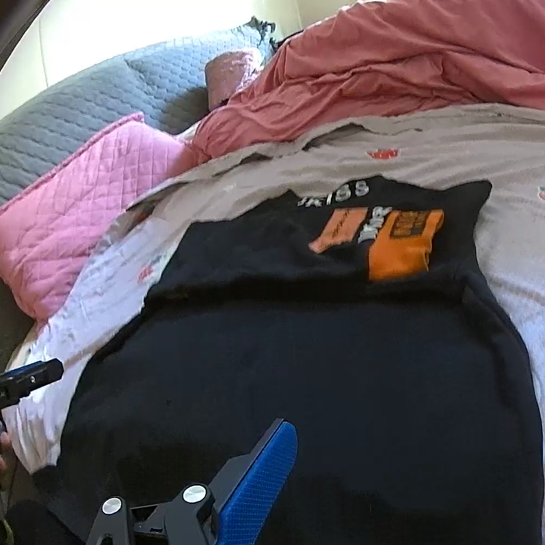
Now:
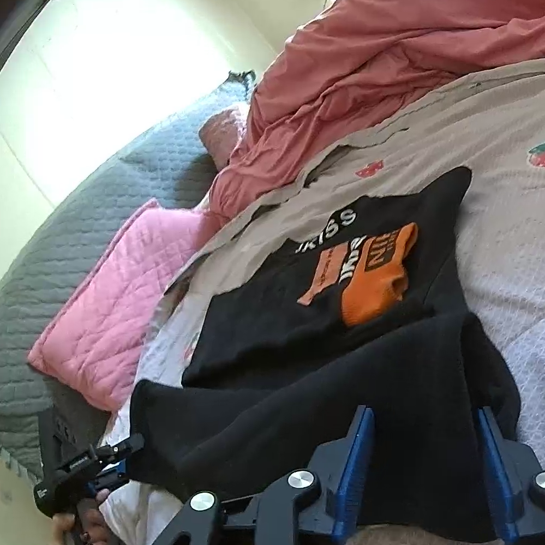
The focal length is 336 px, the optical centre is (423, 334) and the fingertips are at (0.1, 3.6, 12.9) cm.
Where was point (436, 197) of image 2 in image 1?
[463, 197]
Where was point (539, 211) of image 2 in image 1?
out of view
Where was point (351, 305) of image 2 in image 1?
[376, 262]
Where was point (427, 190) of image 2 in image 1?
[452, 190]
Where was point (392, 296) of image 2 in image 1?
[423, 264]
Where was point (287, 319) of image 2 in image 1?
[296, 259]
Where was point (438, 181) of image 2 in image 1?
[465, 186]
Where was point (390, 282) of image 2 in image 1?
[422, 252]
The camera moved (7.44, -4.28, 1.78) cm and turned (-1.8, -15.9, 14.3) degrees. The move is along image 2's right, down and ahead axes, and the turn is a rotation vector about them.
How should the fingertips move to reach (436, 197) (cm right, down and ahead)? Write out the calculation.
Same point in image 1: (463, 197)
Lens distortion: small
With the camera's turn undone = (463, 197) rotated by (1.8, 15.9, -14.3) degrees = (523, 158)
Shift in x = 523 - 436 = 87 px
Pixels from centre = 523 - 423 = 100 px
Depth = (focal length * move right - pixels from centre * move ahead) / shift = (336 * 7.44 - 100 * 1.78) / 87 = (2499.84 - 178) / 87 = 2321.84 / 87 = 26.7 cm
Right of the camera: about 1.1 cm
Down from the camera: about -11.5 cm
Offset = (right, down, depth) - fingertips = (1.1, -11.5, 26.7) - (0.1, 3.6, 12.9) = (1.0, -15.1, 13.8) cm
If I closed now, would that point be between the fingertips? no
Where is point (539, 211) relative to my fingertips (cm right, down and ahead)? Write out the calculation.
Same point in image 1: out of view, so can't triangulate
Depth: about 22.3 cm
Right of the camera: about 8.5 cm
Down from the camera: about -9.0 cm
Offset = (right, down, depth) - fingertips = (8.5, -9.0, 22.3) - (0.1, 3.6, 12.9) = (8.4, -12.6, 9.4) cm
If I closed now, would that point be between the fingertips? no
